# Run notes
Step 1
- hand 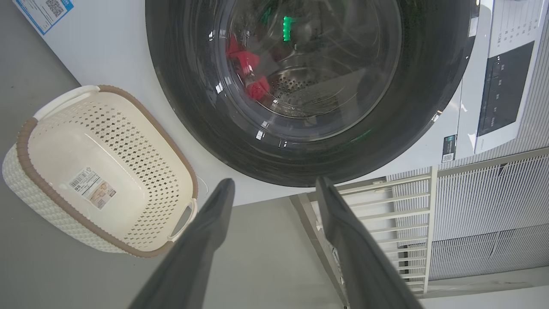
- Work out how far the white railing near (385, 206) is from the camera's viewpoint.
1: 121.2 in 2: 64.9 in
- 2
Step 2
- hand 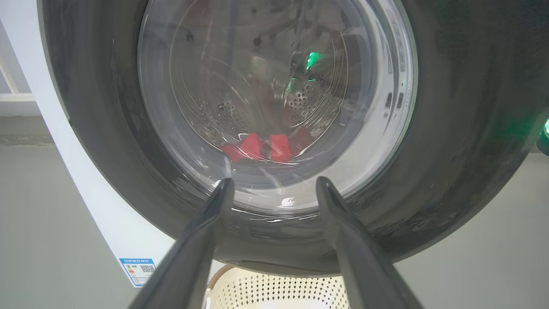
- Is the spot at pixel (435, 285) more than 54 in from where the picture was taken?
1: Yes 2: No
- 2
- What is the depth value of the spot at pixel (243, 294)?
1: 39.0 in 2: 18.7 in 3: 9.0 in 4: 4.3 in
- 2
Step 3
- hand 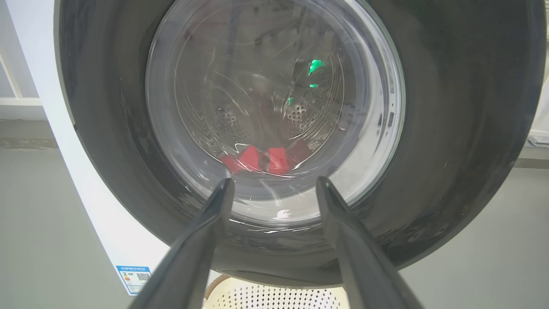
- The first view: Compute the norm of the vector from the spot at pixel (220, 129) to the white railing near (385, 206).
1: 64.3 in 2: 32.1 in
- 1
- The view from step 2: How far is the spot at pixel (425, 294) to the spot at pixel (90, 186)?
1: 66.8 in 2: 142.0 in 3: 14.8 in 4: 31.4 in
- 4
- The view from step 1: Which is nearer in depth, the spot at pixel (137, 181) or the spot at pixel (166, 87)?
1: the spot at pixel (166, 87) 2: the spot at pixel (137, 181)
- 1
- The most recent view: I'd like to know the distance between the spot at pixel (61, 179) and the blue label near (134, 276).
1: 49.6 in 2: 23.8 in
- 2
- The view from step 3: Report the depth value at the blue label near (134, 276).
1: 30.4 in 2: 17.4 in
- 2
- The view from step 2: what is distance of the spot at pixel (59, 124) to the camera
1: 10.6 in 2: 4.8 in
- 1
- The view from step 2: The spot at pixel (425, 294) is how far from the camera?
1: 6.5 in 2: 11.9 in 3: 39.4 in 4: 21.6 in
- 4
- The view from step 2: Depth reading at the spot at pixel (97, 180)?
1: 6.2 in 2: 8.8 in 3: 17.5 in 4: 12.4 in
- 4
